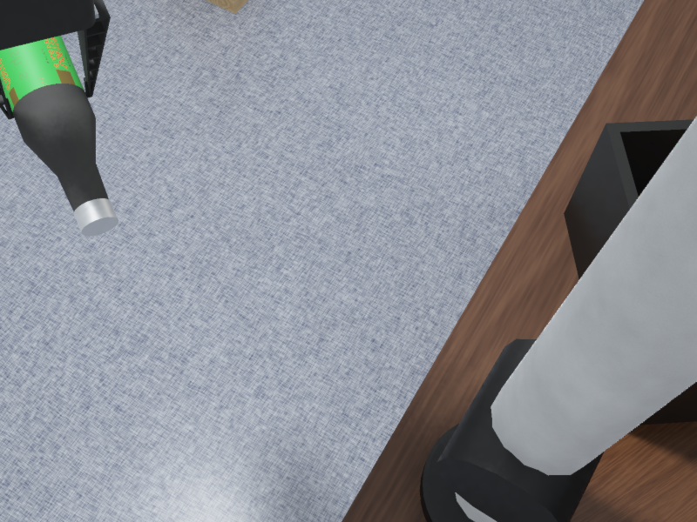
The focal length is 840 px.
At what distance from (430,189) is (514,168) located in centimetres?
20.7

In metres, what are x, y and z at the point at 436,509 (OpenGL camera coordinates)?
(0.082, -0.233, -0.786)

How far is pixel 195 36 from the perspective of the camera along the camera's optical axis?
2129 mm

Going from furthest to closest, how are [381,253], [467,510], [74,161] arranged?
[381,253]
[467,510]
[74,161]

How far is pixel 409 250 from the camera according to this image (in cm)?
184.1

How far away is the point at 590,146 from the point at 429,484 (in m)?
0.48

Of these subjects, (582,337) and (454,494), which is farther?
(454,494)

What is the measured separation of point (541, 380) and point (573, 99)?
5.498ft

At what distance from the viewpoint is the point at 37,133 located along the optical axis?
0.66m

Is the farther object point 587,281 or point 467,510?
point 467,510

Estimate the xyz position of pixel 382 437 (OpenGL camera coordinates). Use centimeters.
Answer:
(6.7, -34.4, -163.7)

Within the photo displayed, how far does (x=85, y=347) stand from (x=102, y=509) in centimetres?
33.3

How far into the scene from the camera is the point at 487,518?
75.2 centimetres

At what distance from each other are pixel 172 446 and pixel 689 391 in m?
1.09

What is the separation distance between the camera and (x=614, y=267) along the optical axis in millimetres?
393

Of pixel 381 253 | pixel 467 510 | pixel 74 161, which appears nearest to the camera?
pixel 74 161

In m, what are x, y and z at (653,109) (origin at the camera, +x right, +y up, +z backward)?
(0.388, 0.194, -1.071)

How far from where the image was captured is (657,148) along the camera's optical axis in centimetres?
86.7

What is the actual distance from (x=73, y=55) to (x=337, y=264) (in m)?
0.88

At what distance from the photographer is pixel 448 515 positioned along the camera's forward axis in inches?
30.86

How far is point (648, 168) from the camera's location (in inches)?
35.36

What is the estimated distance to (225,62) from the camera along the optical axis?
2.09m

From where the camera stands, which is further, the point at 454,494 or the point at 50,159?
the point at 454,494
